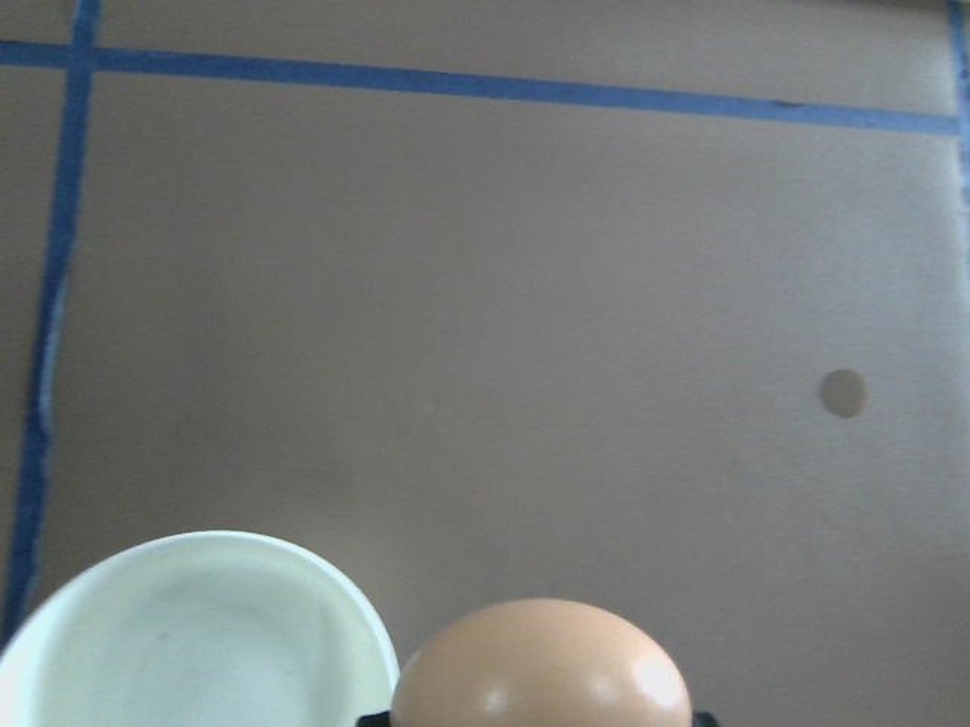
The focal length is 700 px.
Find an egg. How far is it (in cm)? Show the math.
Location: (537, 662)
Endpoints: (408, 662), (673, 662)
Span in the image = 673 − 408 = 265 px
Physical span ≈ 5.6 cm
Depth = focal length × physical span / span in the image = 700 × 5.6 / 265 = 14.8 cm
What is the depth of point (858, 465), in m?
0.312
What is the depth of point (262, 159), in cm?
28.2
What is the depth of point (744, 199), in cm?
31.9
